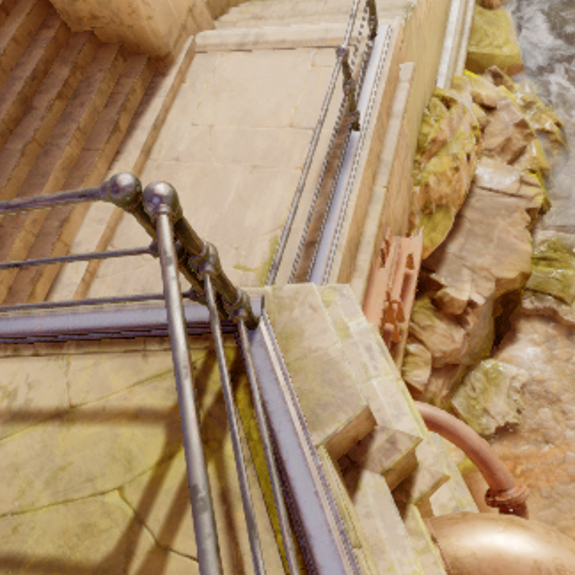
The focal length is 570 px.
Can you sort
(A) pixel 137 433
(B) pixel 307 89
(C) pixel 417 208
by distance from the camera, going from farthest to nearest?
(C) pixel 417 208 > (B) pixel 307 89 > (A) pixel 137 433

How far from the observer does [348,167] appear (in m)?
4.88

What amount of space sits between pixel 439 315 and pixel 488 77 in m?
5.18

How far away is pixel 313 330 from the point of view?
7.70 ft

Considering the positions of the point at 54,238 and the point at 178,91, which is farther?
the point at 178,91

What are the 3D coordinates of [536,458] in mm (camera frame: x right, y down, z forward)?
(3037, 2067, 8110)

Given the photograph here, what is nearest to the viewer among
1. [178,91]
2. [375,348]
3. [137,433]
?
[137,433]

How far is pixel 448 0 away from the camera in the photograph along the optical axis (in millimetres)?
9636

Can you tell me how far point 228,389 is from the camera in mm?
1643

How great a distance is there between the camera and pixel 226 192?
17.0 ft

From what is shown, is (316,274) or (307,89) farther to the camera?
(307,89)

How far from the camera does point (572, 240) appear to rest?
9.39 m

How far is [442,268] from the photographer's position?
8.44 m

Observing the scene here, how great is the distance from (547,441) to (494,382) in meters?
0.89

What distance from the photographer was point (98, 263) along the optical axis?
203 inches

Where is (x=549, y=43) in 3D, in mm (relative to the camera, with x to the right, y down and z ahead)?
(5172, -4985, 11860)

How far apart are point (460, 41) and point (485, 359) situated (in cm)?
583

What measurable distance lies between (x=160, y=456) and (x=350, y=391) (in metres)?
0.78

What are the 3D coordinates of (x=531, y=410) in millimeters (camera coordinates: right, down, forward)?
(3120, 1539, 8404)

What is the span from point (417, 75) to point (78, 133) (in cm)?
466

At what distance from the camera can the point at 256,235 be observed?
4917 mm

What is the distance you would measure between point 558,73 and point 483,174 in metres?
3.94

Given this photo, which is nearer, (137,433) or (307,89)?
(137,433)
